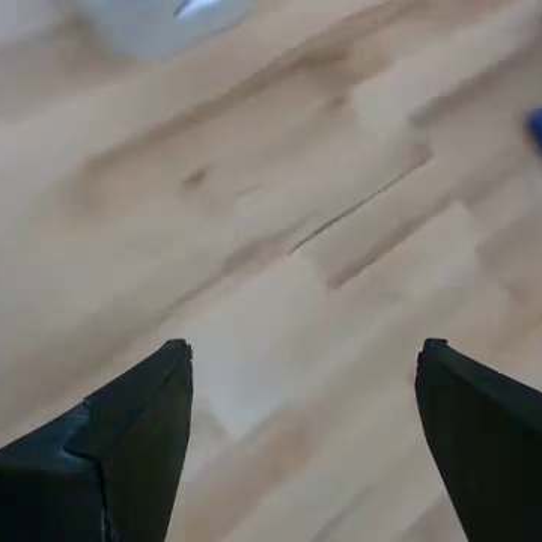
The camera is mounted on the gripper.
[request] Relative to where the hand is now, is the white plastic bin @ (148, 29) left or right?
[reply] left
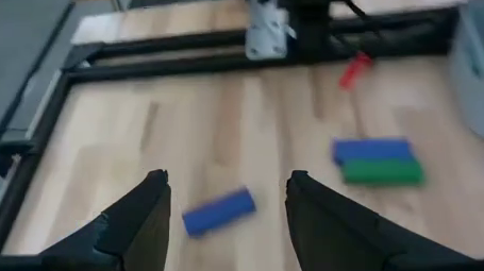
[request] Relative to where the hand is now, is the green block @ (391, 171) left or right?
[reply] right
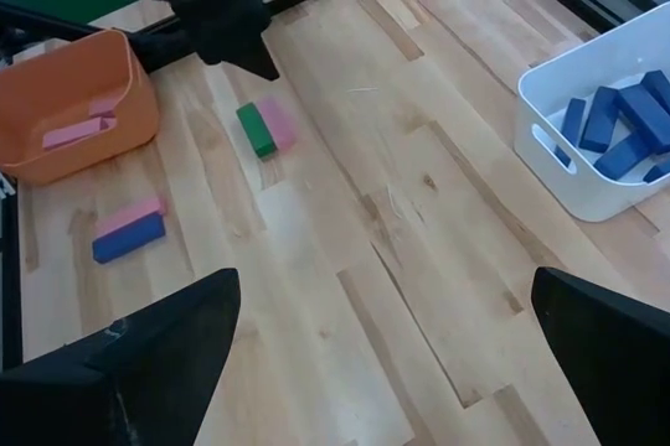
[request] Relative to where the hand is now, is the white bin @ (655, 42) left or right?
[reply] right
